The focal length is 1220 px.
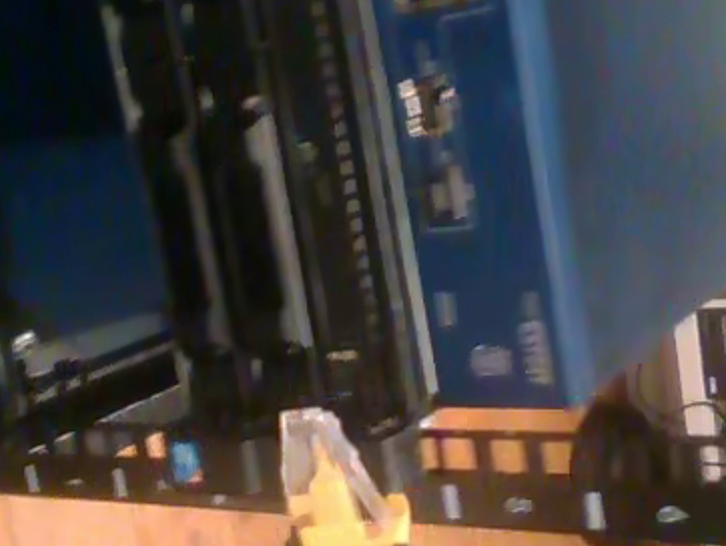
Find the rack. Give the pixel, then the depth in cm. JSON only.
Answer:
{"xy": [502, 488], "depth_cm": 35.9}

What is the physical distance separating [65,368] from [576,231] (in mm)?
249

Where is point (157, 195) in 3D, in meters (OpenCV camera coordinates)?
(-0.066, -0.025, 0.395)

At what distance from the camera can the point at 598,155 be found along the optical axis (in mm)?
370

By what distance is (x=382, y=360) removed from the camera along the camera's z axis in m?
0.367

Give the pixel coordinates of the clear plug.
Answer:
(313, 446)

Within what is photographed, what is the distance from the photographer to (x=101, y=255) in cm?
53.8

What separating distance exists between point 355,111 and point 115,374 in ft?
0.762

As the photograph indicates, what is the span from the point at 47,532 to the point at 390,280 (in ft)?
4.273

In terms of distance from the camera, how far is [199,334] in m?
0.398

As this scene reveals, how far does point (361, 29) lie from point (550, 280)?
0.291 ft

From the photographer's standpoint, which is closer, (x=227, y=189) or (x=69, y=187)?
(x=227, y=189)

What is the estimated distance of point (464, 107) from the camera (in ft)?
1.126

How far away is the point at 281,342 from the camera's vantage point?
382mm

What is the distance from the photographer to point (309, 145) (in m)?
0.360

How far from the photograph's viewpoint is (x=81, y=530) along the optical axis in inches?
63.06

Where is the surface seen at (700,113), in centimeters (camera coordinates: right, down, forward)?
(12.4, -5.8, 45.4)

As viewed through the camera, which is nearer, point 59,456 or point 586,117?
point 586,117

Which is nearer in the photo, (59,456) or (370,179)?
(370,179)

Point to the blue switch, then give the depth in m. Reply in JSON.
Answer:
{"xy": [600, 133], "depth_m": 0.371}
